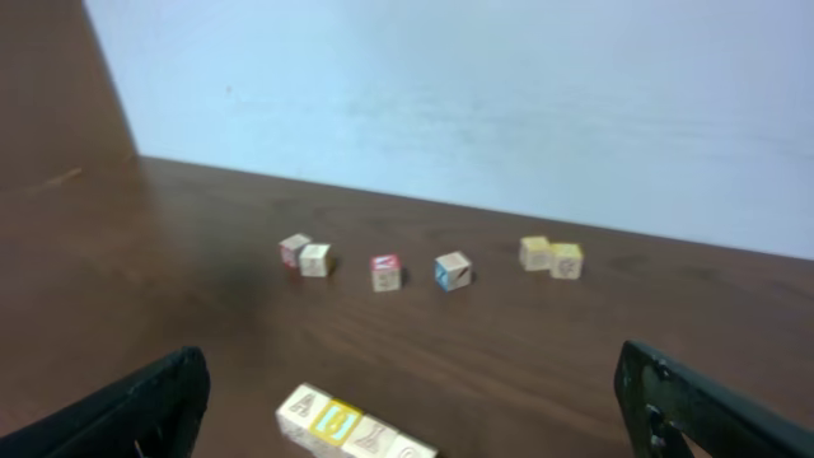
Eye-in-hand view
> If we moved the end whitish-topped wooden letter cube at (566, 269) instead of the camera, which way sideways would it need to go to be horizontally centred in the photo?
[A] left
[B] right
A
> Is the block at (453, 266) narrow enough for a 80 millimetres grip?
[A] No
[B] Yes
B
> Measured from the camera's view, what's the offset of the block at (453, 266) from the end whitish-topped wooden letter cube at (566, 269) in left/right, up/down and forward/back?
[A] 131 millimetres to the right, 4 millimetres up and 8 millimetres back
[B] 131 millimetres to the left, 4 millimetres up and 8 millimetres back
B
